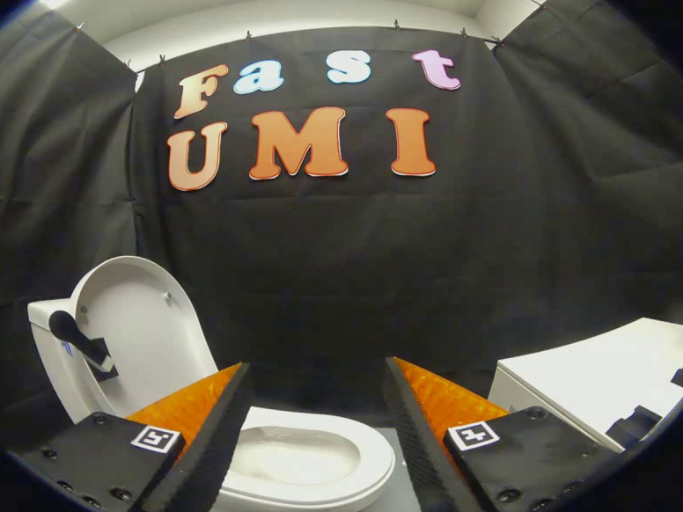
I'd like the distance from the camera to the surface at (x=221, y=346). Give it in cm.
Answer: 126.0 centimetres
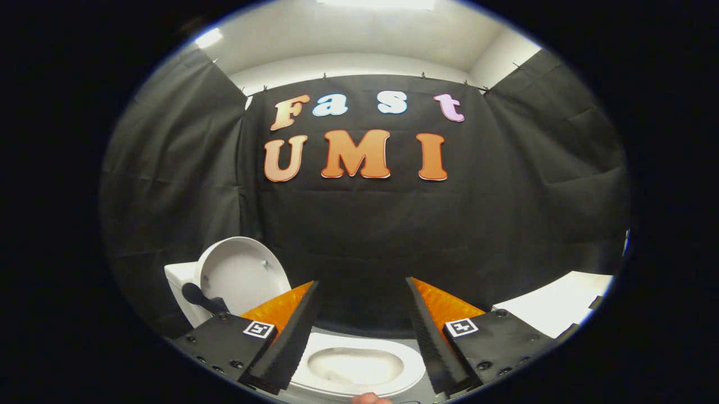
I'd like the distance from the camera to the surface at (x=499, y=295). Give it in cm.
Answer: 80.5 centimetres
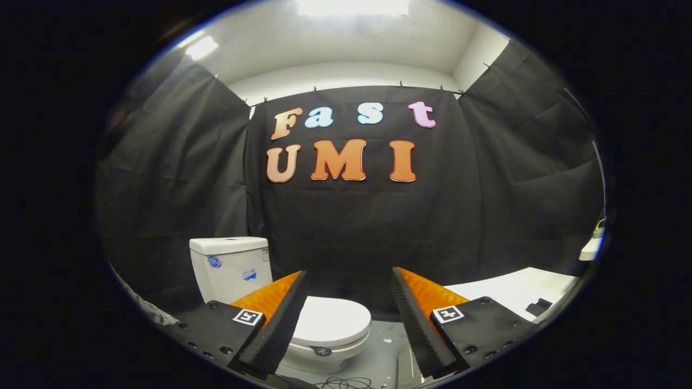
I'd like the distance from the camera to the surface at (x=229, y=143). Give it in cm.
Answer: 135.4 centimetres
